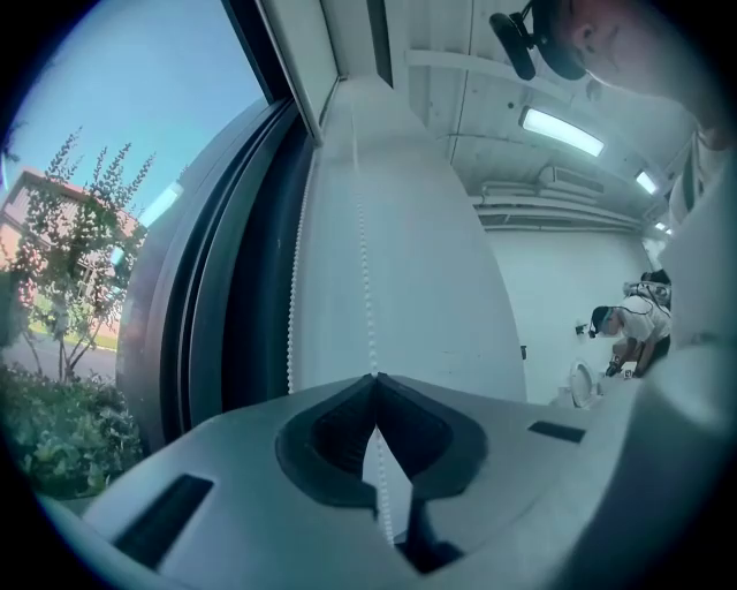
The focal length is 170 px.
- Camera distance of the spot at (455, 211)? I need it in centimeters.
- 18.7 centimeters
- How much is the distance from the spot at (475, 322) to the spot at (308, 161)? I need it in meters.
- 0.335 meters
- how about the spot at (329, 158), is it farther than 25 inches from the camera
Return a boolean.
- false
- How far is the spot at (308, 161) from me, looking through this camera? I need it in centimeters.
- 24.4 centimeters
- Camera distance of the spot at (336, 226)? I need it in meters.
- 0.203 meters
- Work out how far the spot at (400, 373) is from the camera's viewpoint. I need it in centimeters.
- 14.2 centimeters
